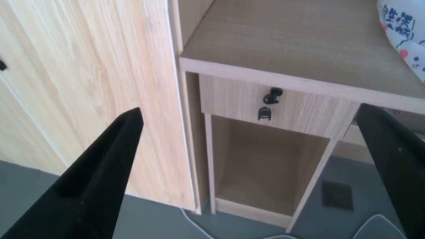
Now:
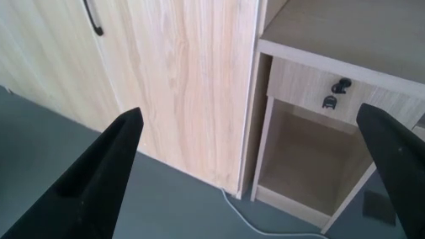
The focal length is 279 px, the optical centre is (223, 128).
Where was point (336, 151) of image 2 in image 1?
[288, 149]
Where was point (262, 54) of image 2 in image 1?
[187, 72]
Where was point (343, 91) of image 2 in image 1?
[276, 100]
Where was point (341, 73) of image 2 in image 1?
[270, 84]
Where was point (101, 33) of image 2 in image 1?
[4, 67]
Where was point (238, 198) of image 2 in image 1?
[198, 213]
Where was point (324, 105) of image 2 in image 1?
[260, 117]
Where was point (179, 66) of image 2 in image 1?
[102, 93]
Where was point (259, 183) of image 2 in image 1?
[217, 196]
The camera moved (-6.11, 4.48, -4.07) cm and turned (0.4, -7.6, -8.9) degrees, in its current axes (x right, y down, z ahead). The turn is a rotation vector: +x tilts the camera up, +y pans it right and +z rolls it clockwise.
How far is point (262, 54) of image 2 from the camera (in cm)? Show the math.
In image 1: (187, 72)
Lens distortion: small
Corrected for the turn = (187, 72) rotated by (-0.4, 7.6, 8.9) degrees = (233, 72)
Shift in x = 233 − 262 = -29 px
Pixels from centre = 233 − 223 = 10 px
Depth = (focal length × move right − pixels from centre × move ahead) ÷ shift = (279 × (-6.11) − 10 × (-4.07)) ÷ (-29) = (-1704.69 − (-40.7)) ÷ (-29) = -1663.99 ÷ (-29) = 57.4 cm
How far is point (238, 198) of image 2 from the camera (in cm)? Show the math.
In image 1: (198, 213)
Lens distortion: small
Corrected for the turn = (198, 213) rotated by (-0.4, 7.6, 8.9) degrees = (222, 213)
Shift in x = 222 − 238 = -16 px
Pixels from centre = 222 − 223 = -1 px
Depth = (focal length × move right − pixels from centre × move ahead) ÷ shift = (279 × (-6.11) − (-1) × (-4.07)) ÷ (-16) = (-1704.69 − 4.07) ÷ (-16) = -1708.76 ÷ (-16) = 106.8 cm
